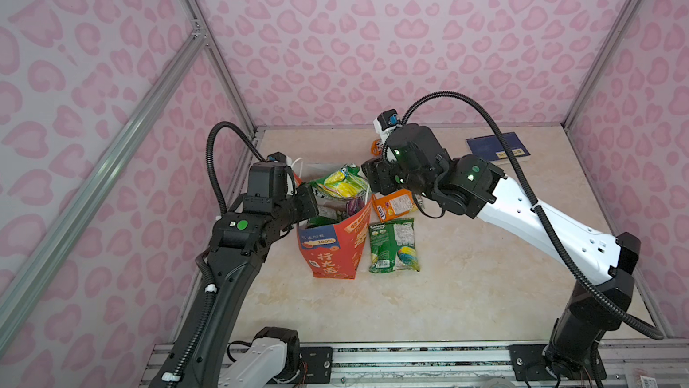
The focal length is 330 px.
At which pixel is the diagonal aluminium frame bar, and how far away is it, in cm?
(80, 201), 56.7 cm
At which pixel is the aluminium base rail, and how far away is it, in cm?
(429, 359), 76.1 cm
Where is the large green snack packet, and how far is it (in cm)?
(392, 243), 90.0 cm
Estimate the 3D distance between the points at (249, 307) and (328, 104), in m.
0.675
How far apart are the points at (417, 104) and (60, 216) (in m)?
0.624
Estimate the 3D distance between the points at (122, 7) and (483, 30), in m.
0.891
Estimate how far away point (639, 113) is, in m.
0.937
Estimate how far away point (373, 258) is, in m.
0.902
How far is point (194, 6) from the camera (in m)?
0.881
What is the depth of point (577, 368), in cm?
63.9
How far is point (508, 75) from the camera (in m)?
1.107
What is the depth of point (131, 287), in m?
0.712
